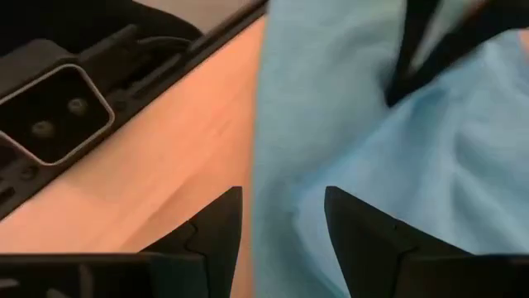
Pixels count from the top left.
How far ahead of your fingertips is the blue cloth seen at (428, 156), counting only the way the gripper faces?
53 mm from the fingertips.
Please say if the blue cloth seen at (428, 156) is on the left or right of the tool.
Right, judging by the image.
